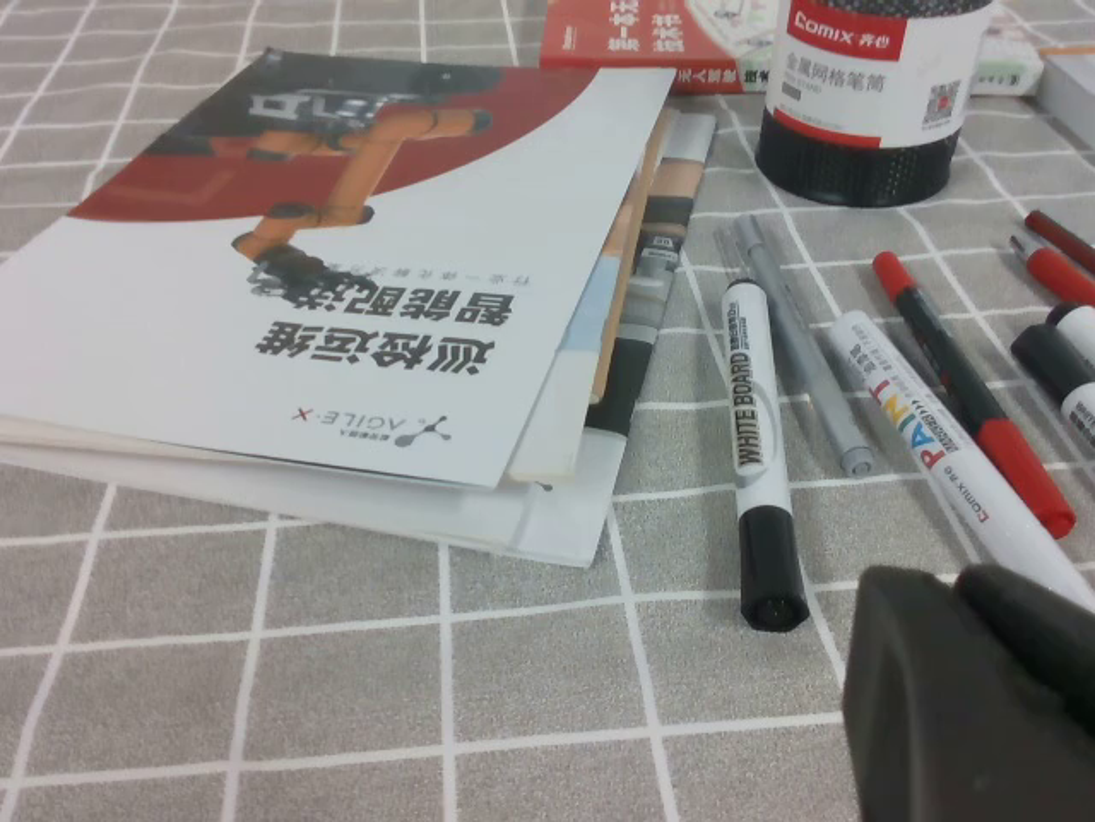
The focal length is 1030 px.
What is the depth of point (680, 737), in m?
0.245
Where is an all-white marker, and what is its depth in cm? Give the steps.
Location: (958, 480)
Edge pixels: (935, 489), (982, 450)
Size in pixels = sqrt((982 - 935)^2 + (489 - 450)^2) = 61 px
Physical size: about 1.7 cm
Depth = focal length * physical size / size in pixels = 1030 * 1.7 / 61 = 28.7 cm
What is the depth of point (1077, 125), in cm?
48.2
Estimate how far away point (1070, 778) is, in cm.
7.9
